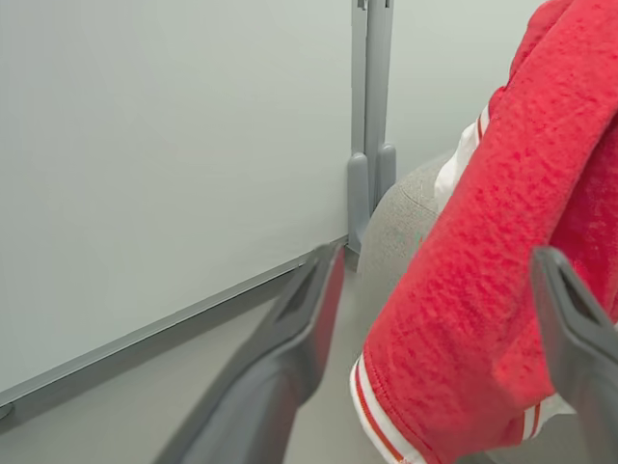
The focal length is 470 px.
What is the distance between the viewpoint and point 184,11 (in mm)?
559

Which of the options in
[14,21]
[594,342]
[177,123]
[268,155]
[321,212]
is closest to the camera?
[594,342]

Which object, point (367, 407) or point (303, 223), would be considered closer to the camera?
point (367, 407)

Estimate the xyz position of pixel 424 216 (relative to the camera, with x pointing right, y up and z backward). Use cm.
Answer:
(11.9, 1.6, -47.4)

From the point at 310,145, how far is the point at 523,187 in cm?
57.5

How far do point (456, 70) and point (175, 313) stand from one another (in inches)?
25.21

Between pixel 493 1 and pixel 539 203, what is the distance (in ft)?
2.680

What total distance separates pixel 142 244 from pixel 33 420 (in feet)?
0.882

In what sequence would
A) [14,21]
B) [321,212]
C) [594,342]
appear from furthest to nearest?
[321,212], [14,21], [594,342]

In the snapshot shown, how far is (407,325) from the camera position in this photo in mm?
213

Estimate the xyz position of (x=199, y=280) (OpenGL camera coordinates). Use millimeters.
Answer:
(-152, -69, -729)

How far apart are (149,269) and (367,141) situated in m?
0.392

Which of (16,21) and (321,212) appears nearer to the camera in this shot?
(16,21)

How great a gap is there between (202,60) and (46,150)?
0.192 meters

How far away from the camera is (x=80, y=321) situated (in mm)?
651

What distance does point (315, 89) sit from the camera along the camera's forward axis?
0.704 metres

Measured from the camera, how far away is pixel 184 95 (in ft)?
1.974

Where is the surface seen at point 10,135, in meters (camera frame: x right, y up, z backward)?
(-0.283, 0.093, -0.520)

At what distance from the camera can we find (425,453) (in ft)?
0.725

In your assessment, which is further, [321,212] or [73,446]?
[321,212]

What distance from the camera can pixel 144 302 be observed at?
0.693 metres

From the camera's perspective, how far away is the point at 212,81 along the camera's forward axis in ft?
2.009

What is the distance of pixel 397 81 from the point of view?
2.588 ft
